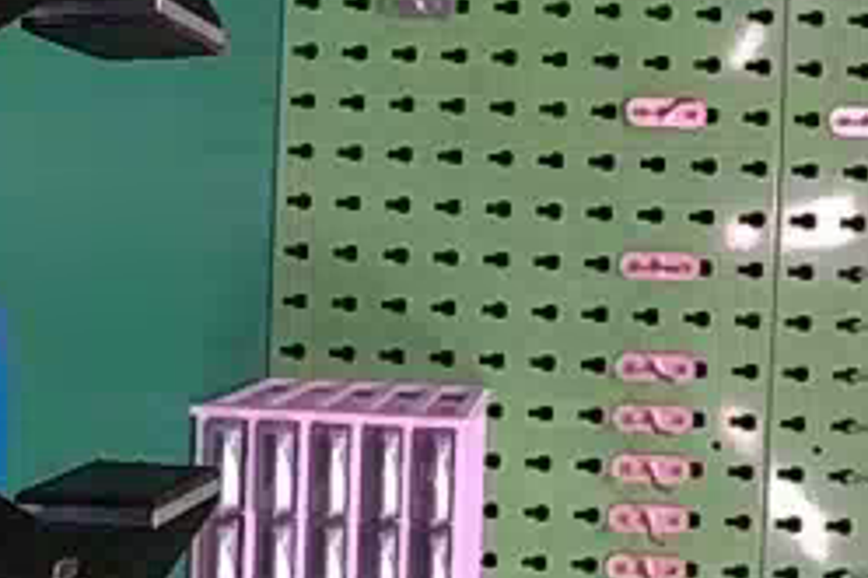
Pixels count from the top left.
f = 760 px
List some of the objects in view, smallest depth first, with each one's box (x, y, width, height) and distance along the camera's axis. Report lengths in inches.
- pink pegboard hook: [616, 350, 88, 35], 29.2 in
- pink pegboard hook: [612, 455, 84, 32], 29.2 in
- pink pegboard hook: [626, 98, 84, 32], 29.2 in
- pink pegboard hook: [609, 504, 84, 35], 29.2 in
- pink pegboard hook: [620, 252, 87, 28], 29.2 in
- pink pegboard hook: [612, 403, 84, 31], 29.3 in

